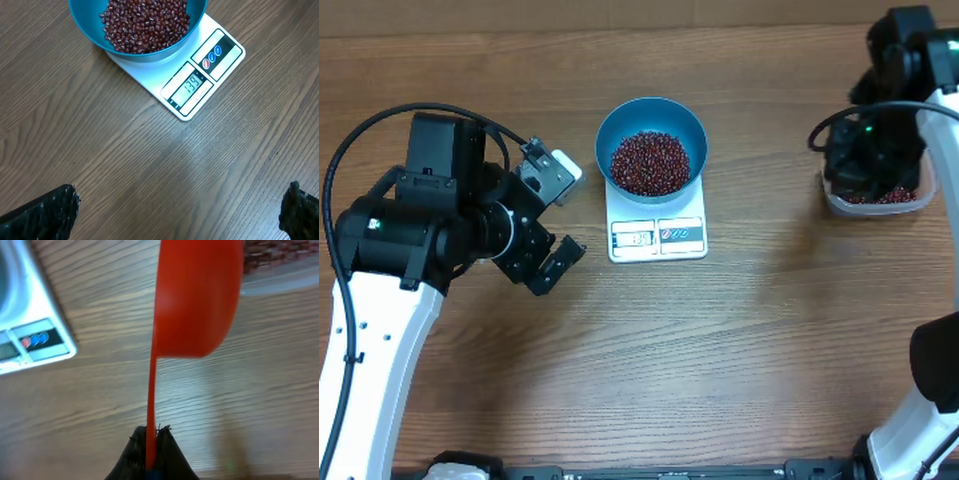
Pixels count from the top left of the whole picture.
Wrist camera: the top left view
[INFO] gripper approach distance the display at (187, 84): 248 millimetres
